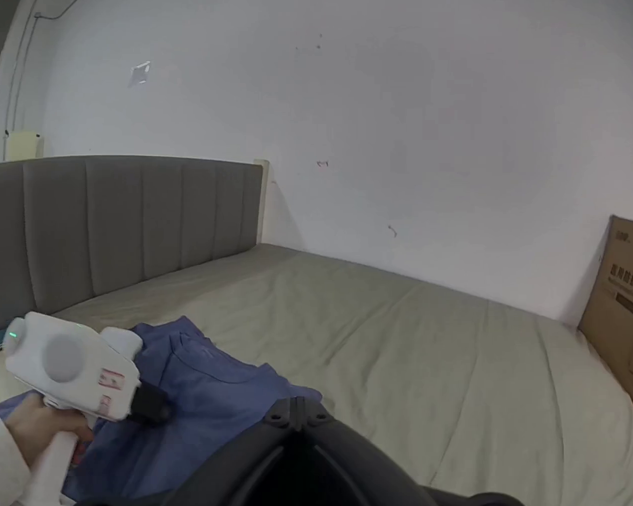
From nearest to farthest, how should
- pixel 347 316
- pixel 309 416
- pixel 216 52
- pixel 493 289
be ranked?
pixel 309 416 < pixel 347 316 < pixel 493 289 < pixel 216 52

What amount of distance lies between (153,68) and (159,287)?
1.608 meters

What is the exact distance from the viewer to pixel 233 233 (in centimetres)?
108.2

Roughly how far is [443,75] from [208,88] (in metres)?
1.126

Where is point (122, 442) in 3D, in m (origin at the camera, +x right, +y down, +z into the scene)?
(-0.225, 0.217, 0.227)

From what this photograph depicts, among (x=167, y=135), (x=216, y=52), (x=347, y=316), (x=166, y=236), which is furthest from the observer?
(x=167, y=135)

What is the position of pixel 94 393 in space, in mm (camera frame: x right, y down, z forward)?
(-180, 111, 163)

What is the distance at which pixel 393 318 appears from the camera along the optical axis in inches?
27.69

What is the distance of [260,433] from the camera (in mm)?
76

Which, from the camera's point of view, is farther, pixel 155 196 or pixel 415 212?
pixel 415 212

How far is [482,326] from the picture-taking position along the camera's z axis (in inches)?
28.73

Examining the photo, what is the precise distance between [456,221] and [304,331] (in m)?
0.767

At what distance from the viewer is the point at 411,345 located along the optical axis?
0.585 metres

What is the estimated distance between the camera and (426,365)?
51.4cm

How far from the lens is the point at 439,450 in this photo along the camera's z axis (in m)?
0.307

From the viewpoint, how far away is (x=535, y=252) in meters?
0.907

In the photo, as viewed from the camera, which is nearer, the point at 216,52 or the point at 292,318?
the point at 292,318

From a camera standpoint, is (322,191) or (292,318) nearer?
(292,318)

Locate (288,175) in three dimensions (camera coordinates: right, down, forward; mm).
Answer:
(-120, -343, 1227)

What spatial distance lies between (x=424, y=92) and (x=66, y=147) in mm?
3055

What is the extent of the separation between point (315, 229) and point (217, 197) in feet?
1.471

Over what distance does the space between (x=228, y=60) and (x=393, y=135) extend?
3.029ft

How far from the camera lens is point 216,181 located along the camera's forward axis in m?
0.933
